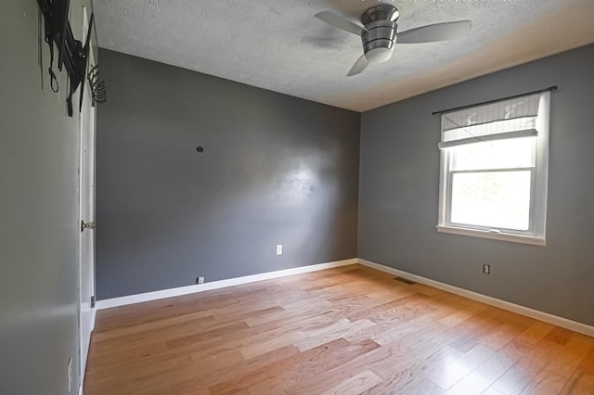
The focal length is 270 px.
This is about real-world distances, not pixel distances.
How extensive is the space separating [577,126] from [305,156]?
2.73 metres

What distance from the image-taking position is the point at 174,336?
2125 mm

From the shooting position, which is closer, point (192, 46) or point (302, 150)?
point (192, 46)

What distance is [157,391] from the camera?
1546 millimetres

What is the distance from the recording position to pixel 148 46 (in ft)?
8.05

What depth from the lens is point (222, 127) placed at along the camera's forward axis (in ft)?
10.2

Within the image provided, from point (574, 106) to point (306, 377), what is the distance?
10.2ft

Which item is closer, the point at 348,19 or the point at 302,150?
the point at 348,19

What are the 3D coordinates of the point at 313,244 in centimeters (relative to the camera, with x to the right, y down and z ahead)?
(24, 68, 390)

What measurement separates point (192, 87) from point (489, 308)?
3.88m

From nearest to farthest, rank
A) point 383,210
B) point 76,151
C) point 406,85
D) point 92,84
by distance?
point 76,151 < point 92,84 < point 406,85 < point 383,210

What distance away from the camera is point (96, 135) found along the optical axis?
246 centimetres

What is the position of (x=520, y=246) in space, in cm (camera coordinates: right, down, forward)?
(219, 48, 264)

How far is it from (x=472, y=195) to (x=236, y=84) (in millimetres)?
3012

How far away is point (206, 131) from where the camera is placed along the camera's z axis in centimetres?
302

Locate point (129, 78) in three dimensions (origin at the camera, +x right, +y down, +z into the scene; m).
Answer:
(-1.62, -1.16, 2.61)

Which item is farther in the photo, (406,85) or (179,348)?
(406,85)

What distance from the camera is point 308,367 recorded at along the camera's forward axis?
179cm

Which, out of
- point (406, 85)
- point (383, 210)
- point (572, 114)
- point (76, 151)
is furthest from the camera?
point (383, 210)

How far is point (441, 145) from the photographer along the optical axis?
3.22 metres

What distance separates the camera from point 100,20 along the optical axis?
6.84 ft

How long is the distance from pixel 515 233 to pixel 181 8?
3.54 m

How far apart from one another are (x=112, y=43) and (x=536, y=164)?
406cm
